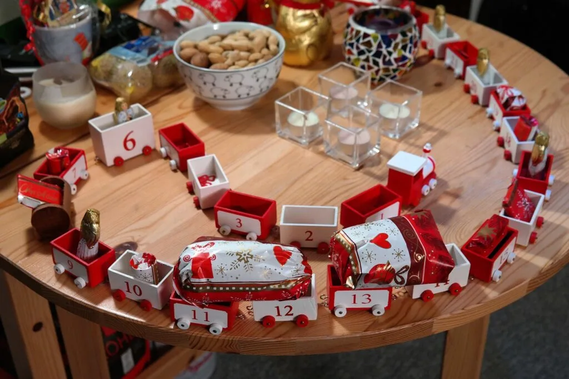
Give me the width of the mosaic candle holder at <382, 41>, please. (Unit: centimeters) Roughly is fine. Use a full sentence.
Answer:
The width across the mosaic candle holder at <382, 41> works out to 10 cm.
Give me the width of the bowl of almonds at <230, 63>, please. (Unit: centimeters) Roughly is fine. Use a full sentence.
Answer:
The width across the bowl of almonds at <230, 63> works out to 13 cm.
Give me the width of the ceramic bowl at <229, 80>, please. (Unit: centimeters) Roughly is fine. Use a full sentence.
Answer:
The width across the ceramic bowl at <229, 80> works out to 13 cm.
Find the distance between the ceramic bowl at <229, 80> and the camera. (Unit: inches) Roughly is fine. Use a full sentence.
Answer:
The camera is separated from the ceramic bowl at <229, 80> by 53 in.
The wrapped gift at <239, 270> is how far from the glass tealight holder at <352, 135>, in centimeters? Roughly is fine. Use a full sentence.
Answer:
The real-world distance between the glass tealight holder at <352, 135> and the wrapped gift at <239, 270> is approximately 30 cm.
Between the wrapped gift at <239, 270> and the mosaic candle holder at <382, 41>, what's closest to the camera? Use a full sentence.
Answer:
Of the wrapped gift at <239, 270> and the mosaic candle holder at <382, 41>, the one in front from the camera's view is the wrapped gift.
